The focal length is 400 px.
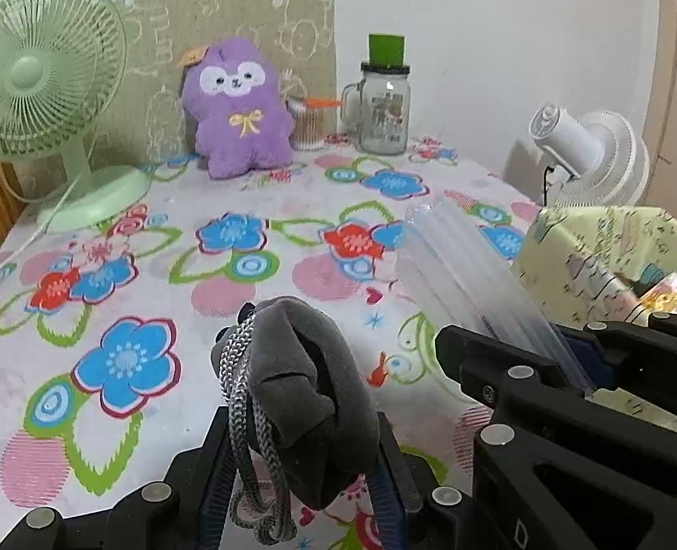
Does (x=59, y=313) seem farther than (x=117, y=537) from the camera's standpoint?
Yes

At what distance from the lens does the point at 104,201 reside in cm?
42.7

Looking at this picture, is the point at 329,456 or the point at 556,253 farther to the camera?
the point at 556,253

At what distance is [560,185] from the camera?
29.24 inches

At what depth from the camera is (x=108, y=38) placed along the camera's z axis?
0.303 meters

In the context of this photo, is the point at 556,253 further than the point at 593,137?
No

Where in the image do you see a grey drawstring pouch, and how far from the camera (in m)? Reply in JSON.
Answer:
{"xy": [305, 395], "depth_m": 0.081}

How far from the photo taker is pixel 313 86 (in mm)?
617

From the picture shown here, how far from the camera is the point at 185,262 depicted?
348mm

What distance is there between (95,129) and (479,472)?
0.658 m

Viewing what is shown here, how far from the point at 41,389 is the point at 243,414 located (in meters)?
0.245

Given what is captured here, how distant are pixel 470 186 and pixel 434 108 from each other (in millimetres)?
305

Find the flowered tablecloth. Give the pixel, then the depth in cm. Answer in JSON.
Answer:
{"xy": [87, 382], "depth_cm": 23.0}

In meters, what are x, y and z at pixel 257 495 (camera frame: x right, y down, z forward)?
(-0.018, 0.050, 0.079)

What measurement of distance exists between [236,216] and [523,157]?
2.514 ft

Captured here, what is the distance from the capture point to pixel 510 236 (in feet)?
1.320

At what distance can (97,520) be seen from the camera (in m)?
0.060

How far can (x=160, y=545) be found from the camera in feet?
0.186

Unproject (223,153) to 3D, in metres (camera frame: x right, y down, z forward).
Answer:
(-0.146, -0.163, 0.487)
